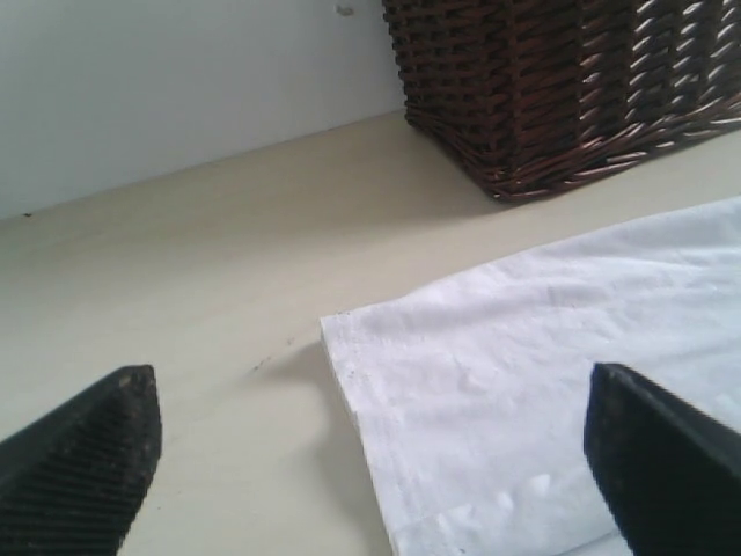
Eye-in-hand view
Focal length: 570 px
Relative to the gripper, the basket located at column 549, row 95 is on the right.
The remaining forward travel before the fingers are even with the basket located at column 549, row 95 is 333 millimeters.
